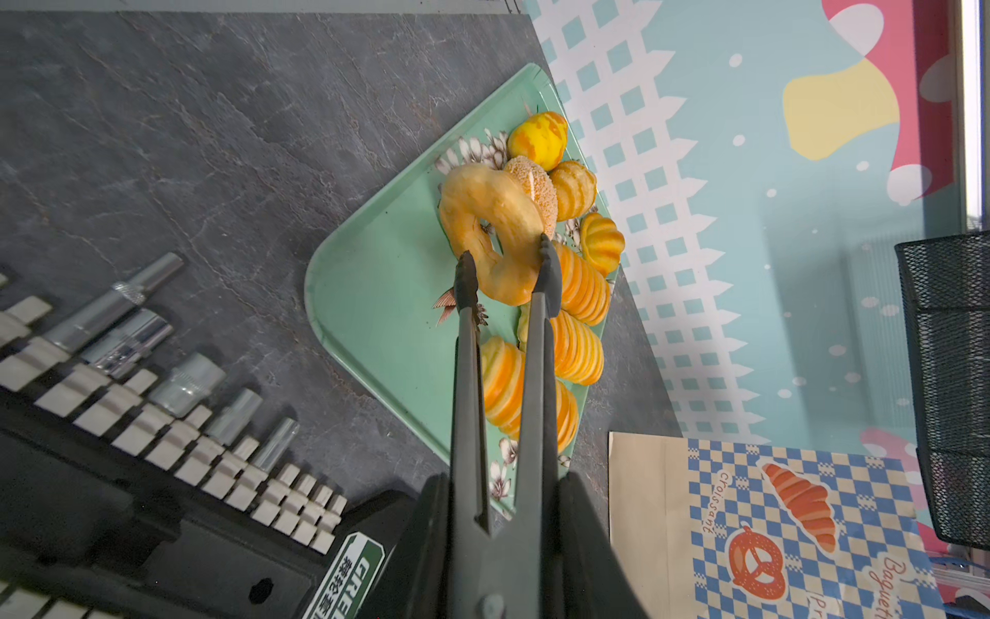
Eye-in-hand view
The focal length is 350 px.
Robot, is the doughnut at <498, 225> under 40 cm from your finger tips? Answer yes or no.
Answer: Yes
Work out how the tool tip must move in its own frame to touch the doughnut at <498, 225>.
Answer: Right by 0.1 cm, up by 2.9 cm and forward by 15.3 cm
